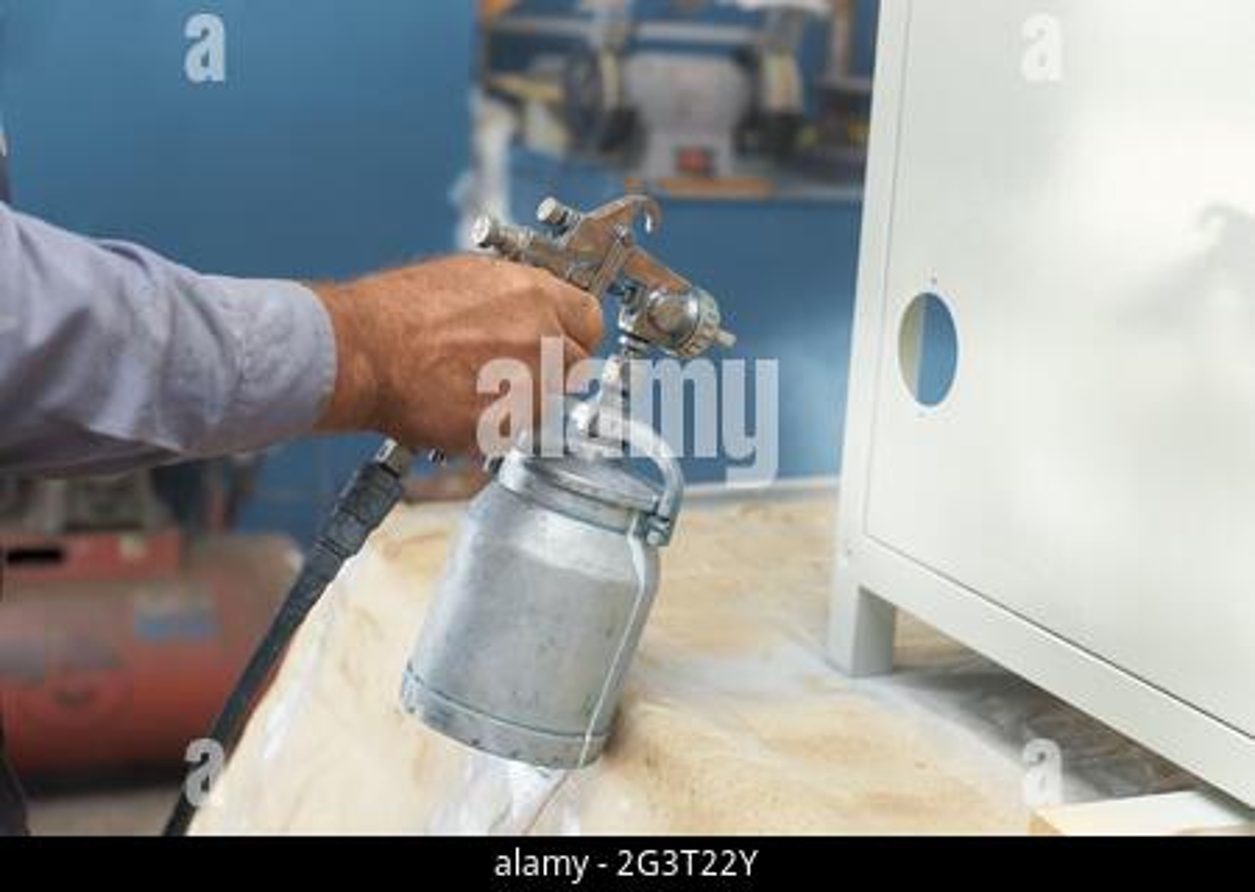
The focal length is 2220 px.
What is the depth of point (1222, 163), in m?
1.061
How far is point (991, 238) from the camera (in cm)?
120.8
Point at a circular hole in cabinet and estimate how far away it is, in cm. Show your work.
Pixel: (930, 349)
Edge pixels: (927, 294), (930, 405)
Apparent size = sqrt((930 - 927)^2 + (405 - 294)^2) = 111 px
True size ≈ 6.5 cm
Depth = focal length * true size / apparent size = 2220 * 6.5 / 111 = 130.0 cm
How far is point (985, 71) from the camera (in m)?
1.205
